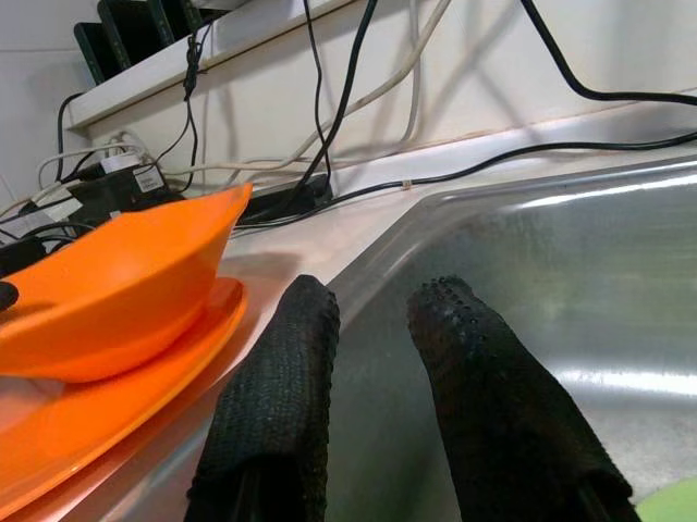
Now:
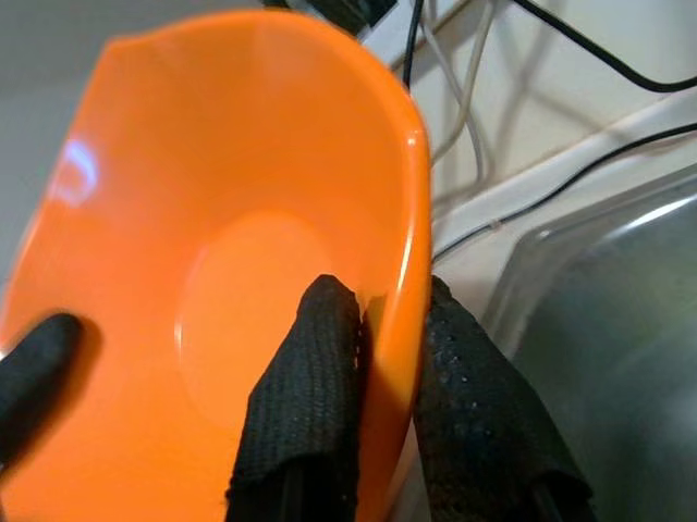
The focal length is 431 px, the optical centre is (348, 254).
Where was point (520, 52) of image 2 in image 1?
[481, 25]
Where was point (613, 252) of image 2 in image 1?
[499, 224]
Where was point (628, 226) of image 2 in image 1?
[518, 206]
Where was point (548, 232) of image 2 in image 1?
[450, 197]
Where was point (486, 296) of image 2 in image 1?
[375, 236]
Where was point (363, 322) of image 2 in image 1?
on the gripper
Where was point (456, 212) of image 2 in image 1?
[375, 164]
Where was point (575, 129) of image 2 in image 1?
[502, 119]
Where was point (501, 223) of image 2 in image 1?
[412, 185]
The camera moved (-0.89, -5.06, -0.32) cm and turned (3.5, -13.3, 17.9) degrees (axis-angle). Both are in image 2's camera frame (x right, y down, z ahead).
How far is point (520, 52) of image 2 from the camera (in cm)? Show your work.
In image 1: (481, 25)
Lens distortion: small
Corrected for the turn = (481, 25) rotated by (-3.5, 13.3, -17.9) degrees = (512, -6)
Parallax in y = -6 − 52 = -58 px
Pixels from centre = -6 − 254 = -260 px
Depth = (focal length × move down − pixels from centre × move ahead) ÷ parallax = (431 × (-5.06) − (-260) × (-0.32)) ÷ (-58) = (-2180.86 − 83.2) ÷ (-58) = -2264.06 ÷ (-58) = 39.0 cm
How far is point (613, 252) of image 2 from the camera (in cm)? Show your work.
In image 1: (499, 224)
Lens distortion: small
Corrected for the turn = (499, 224) rotated by (-3.5, 13.3, -17.9) degrees = (605, 182)
Parallax in y = 182 − 252 = -70 px
Pixels from centre = 182 − 254 = -72 px
Depth = (focal length × move down − pixels from centre × move ahead) ÷ parallax = (431 × (-5.06) − (-72) × (-0.32)) ÷ (-70) = (-2180.86 − 23.04) ÷ (-70) = -2203.9 ÷ (-70) = 31.5 cm
